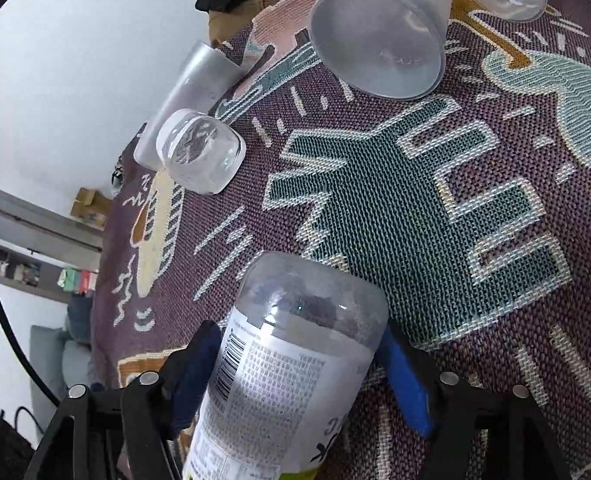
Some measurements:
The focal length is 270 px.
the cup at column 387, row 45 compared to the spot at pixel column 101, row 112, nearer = the cup at column 387, row 45
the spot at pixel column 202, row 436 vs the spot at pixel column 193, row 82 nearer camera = the spot at pixel column 202, row 436
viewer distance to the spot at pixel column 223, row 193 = 23.3 centimeters
